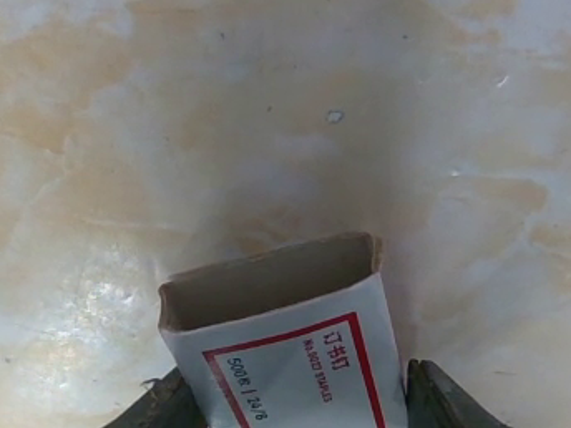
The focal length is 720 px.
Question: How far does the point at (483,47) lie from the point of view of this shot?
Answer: ~10.3 centimetres.

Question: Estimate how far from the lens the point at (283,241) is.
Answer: ~12.5 centimetres.

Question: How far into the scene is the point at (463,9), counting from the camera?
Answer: ~9.8 centimetres.

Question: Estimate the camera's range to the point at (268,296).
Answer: ~12.6 centimetres.

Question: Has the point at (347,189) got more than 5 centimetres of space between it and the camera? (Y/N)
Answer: Y.

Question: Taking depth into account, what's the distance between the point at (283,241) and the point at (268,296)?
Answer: ~1.0 centimetres.

